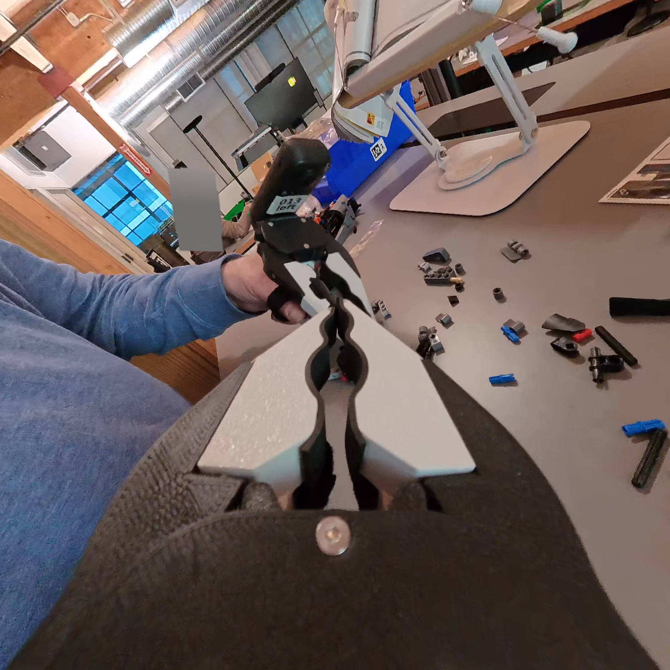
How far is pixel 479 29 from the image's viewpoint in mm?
244

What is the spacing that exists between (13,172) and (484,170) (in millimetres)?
5908

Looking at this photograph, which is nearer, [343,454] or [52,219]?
[343,454]

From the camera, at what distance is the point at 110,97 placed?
4.612m

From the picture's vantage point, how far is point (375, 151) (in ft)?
2.135

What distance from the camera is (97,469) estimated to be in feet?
0.725

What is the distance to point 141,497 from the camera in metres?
0.059

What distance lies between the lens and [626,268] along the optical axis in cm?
20.6

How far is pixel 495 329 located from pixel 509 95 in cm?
26.7

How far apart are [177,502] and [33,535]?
207mm

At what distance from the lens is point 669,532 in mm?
125

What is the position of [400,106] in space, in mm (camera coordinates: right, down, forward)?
(92, -319, 404)

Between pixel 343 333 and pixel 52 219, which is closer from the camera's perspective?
pixel 343 333

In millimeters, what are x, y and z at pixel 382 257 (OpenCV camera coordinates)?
(67, -110, 410)

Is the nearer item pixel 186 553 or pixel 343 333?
pixel 186 553

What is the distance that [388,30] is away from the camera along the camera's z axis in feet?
1.017

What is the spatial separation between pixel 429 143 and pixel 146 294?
0.470 meters

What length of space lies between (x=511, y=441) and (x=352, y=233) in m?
0.492

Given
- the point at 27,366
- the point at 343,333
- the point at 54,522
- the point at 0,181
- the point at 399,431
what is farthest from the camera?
the point at 0,181

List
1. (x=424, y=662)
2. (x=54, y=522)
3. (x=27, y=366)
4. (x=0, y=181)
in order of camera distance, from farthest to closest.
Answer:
(x=0, y=181)
(x=27, y=366)
(x=54, y=522)
(x=424, y=662)

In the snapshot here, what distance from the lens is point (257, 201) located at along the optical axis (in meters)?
0.295

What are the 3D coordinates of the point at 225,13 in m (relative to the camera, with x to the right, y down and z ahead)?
(-1.738, -5.103, 4.611)

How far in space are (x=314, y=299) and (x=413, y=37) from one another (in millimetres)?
270
